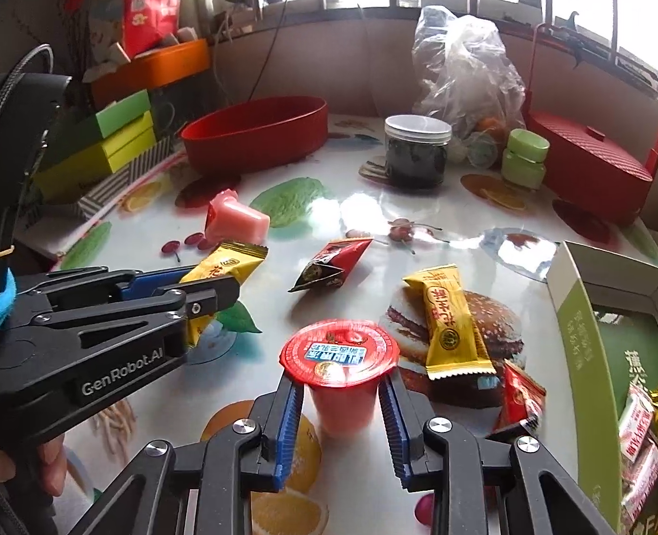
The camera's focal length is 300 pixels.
The estimated distance from the spot at <352, 337> to the small red packet at <522, 398> is 9 cm.
Between the dark jar at <417, 153> and the green box at <583, 349>, the distance is 23 cm.
Taking the small red packet at <522, 398> as the reference, the dark jar at <417, 153> is farther away by 17 cm.
The nearer to the camera, of the green box at <583, 349> and the spot at <231, 102>, is the green box at <583, 349>.
In the comparison between the red-lidded jelly cup at <339, 349> and the green jar at <522, 163>, the closer to the camera is the red-lidded jelly cup.
The direct distance between the red-lidded jelly cup at <339, 349> and the red-black triangular packet at <331, 264> works out to 8 cm.
Measured from the camera, the red-black triangular packet at <331, 264> is 19 cm away.
From the look of it, the spot at <159, 437> is 13 cm from the camera.
